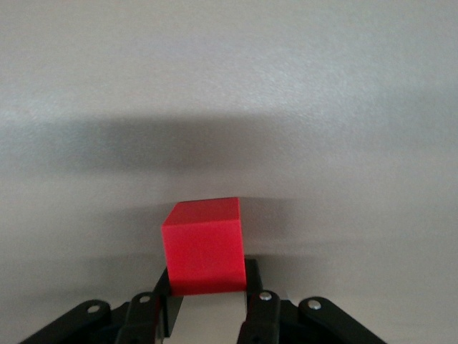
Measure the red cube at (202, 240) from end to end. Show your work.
Actual size ≈ 4.4 cm
Opposite edges: (199, 201), (207, 292)
Size in the image = √((207 - 199)² + (292 - 201)²) = 91 px
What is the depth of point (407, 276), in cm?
15.5
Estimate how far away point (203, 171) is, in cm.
14.6
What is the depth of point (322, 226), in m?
0.151
